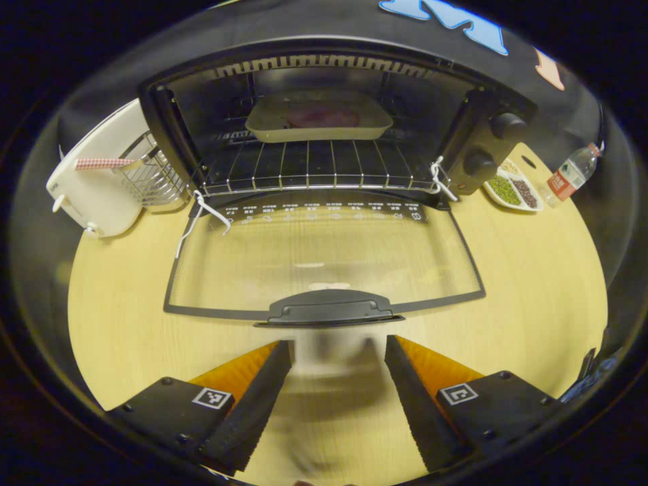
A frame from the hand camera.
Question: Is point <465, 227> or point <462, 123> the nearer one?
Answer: Point <462, 123>.

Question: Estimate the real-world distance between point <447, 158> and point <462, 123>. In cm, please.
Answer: 4.7 cm.

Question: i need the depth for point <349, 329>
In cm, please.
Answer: 17.6 cm.

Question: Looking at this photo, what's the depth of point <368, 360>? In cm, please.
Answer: 16.0 cm.

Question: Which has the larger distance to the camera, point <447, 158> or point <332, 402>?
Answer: Point <447, 158>.

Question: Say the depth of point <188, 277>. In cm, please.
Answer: 19.9 cm.

